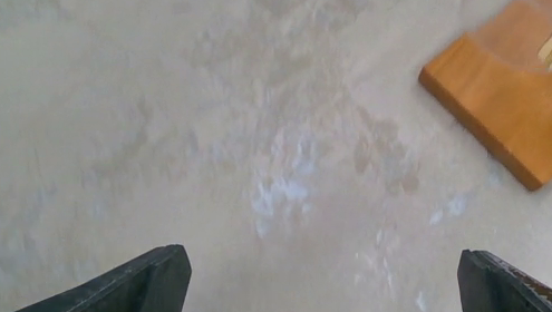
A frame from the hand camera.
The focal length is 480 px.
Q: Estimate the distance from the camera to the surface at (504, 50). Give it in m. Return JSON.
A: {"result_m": 0.332}
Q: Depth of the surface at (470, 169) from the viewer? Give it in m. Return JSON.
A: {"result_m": 0.329}
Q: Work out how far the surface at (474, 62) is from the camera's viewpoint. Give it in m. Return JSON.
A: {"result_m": 0.340}
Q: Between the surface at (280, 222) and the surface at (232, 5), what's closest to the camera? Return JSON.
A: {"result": "surface at (280, 222)"}
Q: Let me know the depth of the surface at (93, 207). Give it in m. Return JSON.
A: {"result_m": 0.328}
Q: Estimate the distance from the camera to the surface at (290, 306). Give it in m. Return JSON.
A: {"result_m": 0.300}
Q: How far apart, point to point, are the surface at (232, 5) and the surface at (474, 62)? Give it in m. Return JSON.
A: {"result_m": 0.190}
